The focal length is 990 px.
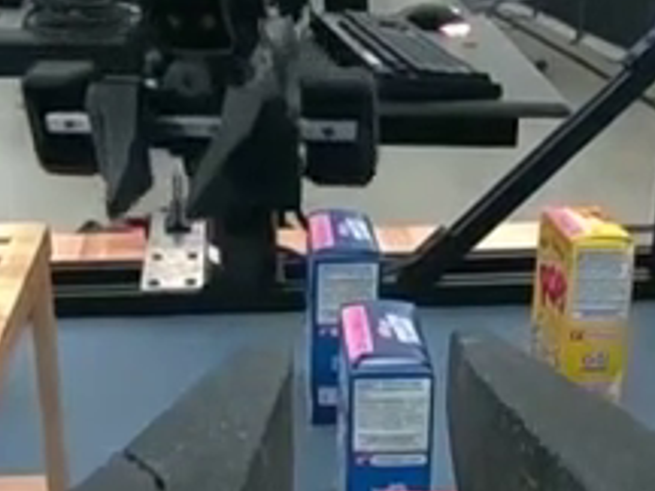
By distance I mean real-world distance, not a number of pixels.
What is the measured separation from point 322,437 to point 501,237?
334 mm

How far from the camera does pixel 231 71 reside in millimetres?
498

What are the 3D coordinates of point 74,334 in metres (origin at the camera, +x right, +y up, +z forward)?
(-0.195, -0.068, 0.749)

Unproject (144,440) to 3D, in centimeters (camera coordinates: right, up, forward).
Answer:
(-1.4, -1.5, 7.7)

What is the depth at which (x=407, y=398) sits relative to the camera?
0.484m

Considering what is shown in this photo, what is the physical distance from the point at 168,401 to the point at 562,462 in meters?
0.615

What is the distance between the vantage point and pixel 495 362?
9.6 centimetres

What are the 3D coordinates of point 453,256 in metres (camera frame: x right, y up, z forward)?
(0.100, -0.008, 0.801)

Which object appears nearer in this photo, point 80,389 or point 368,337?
point 368,337

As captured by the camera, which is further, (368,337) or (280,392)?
(368,337)

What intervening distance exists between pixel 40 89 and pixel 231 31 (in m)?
0.107

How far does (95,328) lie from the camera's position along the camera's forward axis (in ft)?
2.493

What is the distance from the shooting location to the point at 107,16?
115.6 cm

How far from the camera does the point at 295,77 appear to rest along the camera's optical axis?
49.8cm

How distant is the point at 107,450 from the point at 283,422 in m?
0.557

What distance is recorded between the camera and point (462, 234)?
2.612 ft

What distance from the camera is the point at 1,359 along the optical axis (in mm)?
400

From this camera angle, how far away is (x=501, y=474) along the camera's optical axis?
88mm

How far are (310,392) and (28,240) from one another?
0.232 meters

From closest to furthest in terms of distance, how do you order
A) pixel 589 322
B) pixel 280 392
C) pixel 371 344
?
pixel 280 392, pixel 371 344, pixel 589 322

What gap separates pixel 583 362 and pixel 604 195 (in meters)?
2.488

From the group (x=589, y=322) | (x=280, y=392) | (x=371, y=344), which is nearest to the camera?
(x=280, y=392)
